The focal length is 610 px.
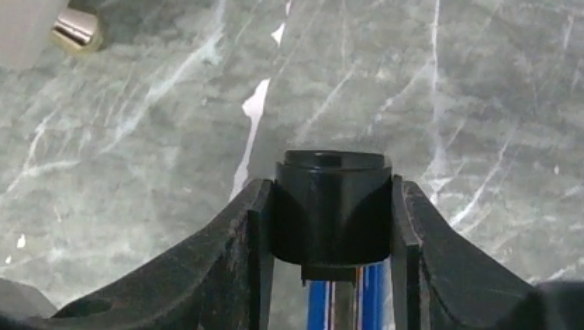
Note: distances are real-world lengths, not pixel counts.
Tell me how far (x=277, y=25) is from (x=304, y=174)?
0.616 ft

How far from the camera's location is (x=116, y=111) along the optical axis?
1.051 feet

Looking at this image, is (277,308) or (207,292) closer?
(207,292)

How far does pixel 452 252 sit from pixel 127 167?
0.247 metres

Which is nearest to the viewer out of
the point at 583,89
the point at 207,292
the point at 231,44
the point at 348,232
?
the point at 207,292

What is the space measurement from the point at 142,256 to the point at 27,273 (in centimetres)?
5.9

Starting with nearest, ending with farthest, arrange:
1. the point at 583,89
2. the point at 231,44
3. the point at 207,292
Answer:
the point at 207,292, the point at 583,89, the point at 231,44

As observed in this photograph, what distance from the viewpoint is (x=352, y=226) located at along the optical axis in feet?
0.429

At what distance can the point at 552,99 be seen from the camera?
0.923 ft

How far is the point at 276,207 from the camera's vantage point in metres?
0.143

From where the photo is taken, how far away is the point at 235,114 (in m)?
0.309

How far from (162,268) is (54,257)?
24.7cm

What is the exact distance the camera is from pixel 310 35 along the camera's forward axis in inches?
12.00

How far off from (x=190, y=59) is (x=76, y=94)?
6.2cm

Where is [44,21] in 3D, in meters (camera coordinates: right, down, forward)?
(-0.098, -0.058, 0.251)

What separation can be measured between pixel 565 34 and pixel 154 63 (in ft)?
0.678

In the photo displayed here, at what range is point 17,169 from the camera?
1.075 feet

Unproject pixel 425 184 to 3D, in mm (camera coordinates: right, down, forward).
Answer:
(64, 9, 290)

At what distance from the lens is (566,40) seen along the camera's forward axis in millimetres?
282

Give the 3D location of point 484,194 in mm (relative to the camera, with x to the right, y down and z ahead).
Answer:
(92, 14, 284)

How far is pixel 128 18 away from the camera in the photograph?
323 mm

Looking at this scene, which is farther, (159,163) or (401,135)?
(159,163)
